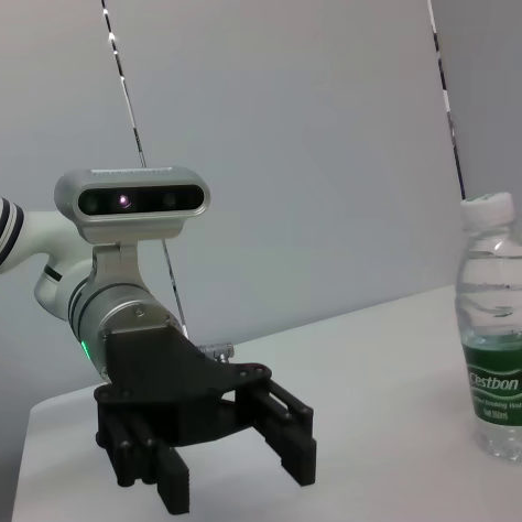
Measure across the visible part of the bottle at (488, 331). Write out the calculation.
Actual size ≈ 17.8 cm
Edge pixels: (488, 195), (488, 452)
Size in the image = 452 - 195 = 257 px
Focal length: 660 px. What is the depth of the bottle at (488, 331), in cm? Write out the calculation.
Distance from the camera = focal length * actual size / size in the image = 660 * 17.8 / 257 = 45.7 cm
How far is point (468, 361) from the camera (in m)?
0.459
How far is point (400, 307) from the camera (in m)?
0.861
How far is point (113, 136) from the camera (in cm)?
81.4
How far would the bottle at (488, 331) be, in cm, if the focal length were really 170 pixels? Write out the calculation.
Distance from the camera = focal length * actual size / size in the image = 170 * 17.8 / 257 = 11.8 cm
